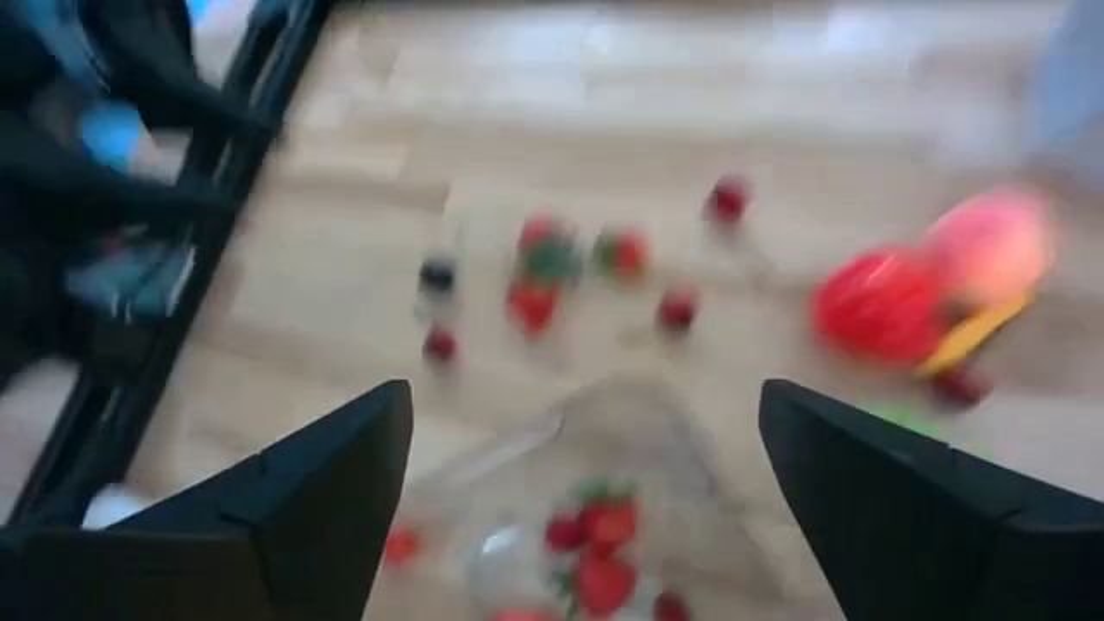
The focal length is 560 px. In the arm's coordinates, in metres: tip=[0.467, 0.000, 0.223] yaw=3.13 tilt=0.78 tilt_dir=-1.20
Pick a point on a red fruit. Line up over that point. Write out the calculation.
Red fruit: at (604, 575)
Going straight down, the gripper lands at: (712, 470)
Gap right in the picture ≈ -0.056 m
Gap up in the picture ≈ -0.052 m
Picture right, in the arm's axes = (cos(yaw), sin(yaw)) = (cos(3.13), sin(3.13)) = (-1.000, 0.012)
Picture up, in the arm's axes = (-sin(yaw), cos(yaw)) = (-0.012, -1.000)
Move = gap right × picture right + gap up × picture up = -0.056 × (-1.000, 0.012) + (-0.052) × (-0.012, -1.000) = (0.057, 0.051) m
Target = tip + move = (0.467, 0.000) + (0.057, 0.051) = (0.524, 0.051) m
Length of the move = √(0.057² + 0.051²) = 0.076 m
Already lined up (within 0.02 m)? 0.076 ≥ 0.02, so no
